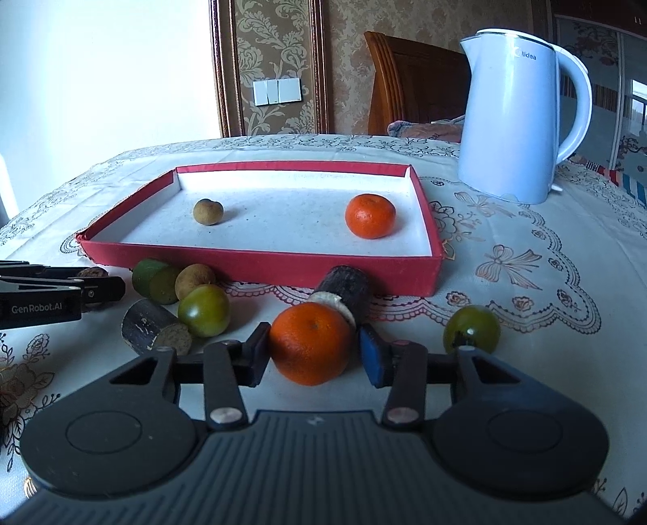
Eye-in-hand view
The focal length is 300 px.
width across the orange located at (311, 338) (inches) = 1.4
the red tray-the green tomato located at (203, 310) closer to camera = green tomato
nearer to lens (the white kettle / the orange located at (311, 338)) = orange
